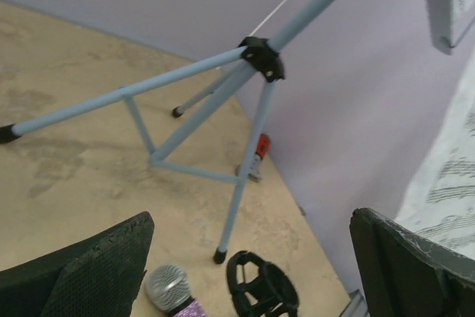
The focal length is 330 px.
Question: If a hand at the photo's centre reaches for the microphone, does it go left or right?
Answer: left

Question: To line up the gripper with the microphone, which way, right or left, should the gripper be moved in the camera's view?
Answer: left

